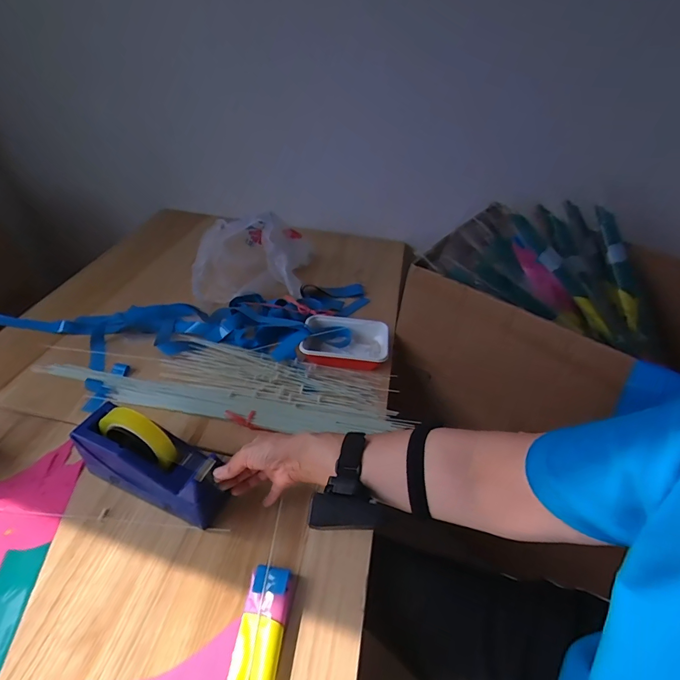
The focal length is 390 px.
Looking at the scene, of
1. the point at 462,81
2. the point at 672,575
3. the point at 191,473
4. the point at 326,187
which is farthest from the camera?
the point at 326,187

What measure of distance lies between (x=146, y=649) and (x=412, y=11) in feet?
2.232

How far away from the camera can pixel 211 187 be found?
112.8 cm

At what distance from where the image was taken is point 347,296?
3.141ft

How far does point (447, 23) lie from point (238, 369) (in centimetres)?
57.9

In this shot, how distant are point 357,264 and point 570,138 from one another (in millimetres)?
526

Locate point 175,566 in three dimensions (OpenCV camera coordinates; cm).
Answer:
(-20.6, 28.3, 48.6)

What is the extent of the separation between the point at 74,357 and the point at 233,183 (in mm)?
617

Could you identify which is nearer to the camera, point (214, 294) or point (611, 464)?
point (611, 464)

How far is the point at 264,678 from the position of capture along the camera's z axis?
40.8 cm

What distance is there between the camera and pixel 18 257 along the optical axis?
3.380 ft

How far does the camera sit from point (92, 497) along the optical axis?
53.5cm

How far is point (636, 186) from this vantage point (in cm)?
80.8

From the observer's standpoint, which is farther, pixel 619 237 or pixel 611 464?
pixel 619 237

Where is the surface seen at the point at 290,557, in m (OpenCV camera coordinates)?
(-0.064, 0.278, 0.496)

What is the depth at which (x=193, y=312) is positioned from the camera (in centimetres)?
82.7

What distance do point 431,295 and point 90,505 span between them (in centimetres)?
60.1

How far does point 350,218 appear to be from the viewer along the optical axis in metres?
0.978

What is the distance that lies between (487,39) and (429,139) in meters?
0.302

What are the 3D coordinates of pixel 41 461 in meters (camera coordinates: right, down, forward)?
(-0.440, 0.179, 0.571)

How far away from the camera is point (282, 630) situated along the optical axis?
0.433m

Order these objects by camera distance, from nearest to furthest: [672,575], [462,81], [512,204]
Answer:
1. [672,575]
2. [462,81]
3. [512,204]

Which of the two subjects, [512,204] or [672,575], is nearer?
[672,575]
